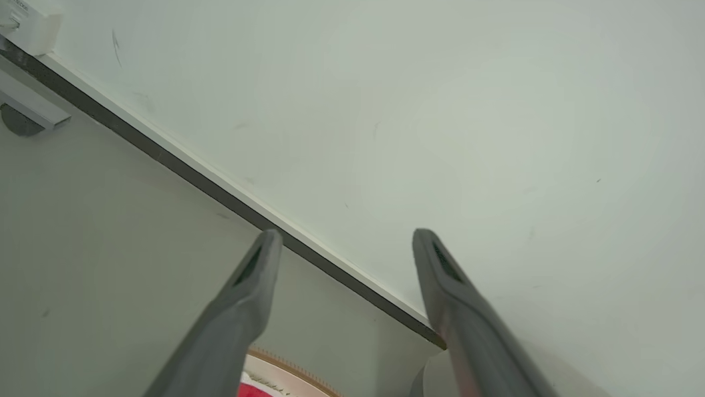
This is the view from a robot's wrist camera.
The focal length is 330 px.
**I want to know how far the surface at column 359, row 91 is from the camera. I need it in centimeters.**
61.5 centimeters

**I need to know: is the surface at column 450, row 162 over 53 centimeters from the camera? (Y/N)**
Y

**How far is the surface at column 488, row 21 from where the picture was taken? I need it in centimeters.**
54.3 centimeters

**The surface at column 450, row 162 from the surface at column 478, row 387, distance? I need it in centimeters.**
64.7 centimeters

**Tell me which of the surface at column 520, row 146 and the surface at column 128, row 391 sits nearer to the lens.**
the surface at column 128, row 391

**At what distance from the camera does the surface at column 27, row 125 appear? I need it in centimeters.**
53.0 centimeters

**How far from the camera would you say the surface at column 478, row 387 is? I need it in centimeters.**
6.2 centimeters

**In the actual world, the surface at column 359, row 91 is how far from the surface at column 520, row 146? I need it in centimeters.**
32.9 centimeters

